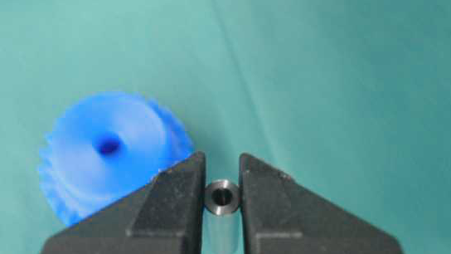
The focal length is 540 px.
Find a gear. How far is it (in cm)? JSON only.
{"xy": [109, 161], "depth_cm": 26.0}
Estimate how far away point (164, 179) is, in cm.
12.6
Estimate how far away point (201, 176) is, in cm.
13.4
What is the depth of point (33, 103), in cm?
32.8
